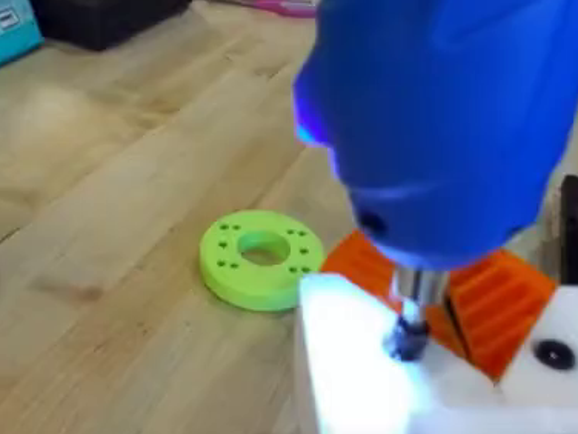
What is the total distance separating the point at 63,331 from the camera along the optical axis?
1.108ft

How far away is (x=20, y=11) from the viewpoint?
0.592 meters

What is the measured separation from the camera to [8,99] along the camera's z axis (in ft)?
1.766

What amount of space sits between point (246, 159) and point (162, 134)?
86 mm

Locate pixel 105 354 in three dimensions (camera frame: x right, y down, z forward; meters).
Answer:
(-0.108, 0.081, 0.329)

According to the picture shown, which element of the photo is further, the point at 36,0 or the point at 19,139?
the point at 36,0

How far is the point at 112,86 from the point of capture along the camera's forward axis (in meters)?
0.588

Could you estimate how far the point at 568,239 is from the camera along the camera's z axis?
461 mm

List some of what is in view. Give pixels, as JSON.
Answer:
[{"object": "screw", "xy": [411, 339]}]

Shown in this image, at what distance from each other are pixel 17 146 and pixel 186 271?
208mm

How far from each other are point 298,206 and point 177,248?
0.113 metres

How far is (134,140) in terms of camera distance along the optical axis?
0.513 meters

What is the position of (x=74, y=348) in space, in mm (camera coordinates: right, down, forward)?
(-126, 77, 330)

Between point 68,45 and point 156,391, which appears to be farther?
point 68,45

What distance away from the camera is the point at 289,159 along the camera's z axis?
1.722ft

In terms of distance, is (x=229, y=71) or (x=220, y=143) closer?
(x=220, y=143)

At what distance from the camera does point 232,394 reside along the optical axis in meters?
0.321

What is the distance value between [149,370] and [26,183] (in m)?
0.207
